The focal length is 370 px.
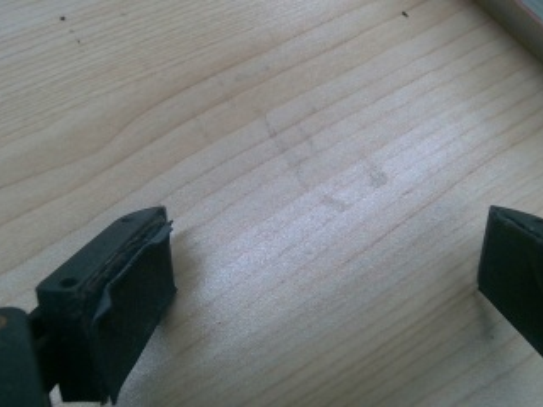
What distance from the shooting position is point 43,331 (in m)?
0.06

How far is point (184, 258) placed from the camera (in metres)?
0.11

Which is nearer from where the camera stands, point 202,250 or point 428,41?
point 202,250

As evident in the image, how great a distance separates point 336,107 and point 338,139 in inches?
0.48

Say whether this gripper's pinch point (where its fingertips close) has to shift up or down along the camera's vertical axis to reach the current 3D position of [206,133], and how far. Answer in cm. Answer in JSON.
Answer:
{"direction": "up", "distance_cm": 3.0}

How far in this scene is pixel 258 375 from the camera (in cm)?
9.5

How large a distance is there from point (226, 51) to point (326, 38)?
3.6 centimetres

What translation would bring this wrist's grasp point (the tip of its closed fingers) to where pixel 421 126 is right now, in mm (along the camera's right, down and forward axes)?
(36, -33, 6)

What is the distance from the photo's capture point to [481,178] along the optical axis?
112mm

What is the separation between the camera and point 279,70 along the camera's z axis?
0.419 ft

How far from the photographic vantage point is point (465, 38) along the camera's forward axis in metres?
0.13

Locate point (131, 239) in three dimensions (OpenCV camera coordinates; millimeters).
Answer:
(-28, 7, 74)

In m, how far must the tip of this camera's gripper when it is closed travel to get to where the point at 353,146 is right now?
0.03

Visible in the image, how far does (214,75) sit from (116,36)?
4.0cm

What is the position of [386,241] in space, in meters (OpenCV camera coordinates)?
(0.033, 0.011, 0.106)

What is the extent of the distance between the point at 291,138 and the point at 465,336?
76mm

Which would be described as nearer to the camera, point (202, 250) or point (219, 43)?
point (202, 250)

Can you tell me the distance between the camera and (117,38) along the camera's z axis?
13.4 centimetres

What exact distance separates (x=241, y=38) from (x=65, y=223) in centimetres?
8.5

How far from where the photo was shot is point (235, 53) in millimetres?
130

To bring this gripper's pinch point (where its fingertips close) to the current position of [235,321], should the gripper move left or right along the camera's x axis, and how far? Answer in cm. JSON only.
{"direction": "left", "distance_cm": 2.4}

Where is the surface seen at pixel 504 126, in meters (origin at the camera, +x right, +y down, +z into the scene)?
(0.078, -0.026, 0.119)

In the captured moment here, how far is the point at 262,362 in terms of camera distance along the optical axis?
96mm
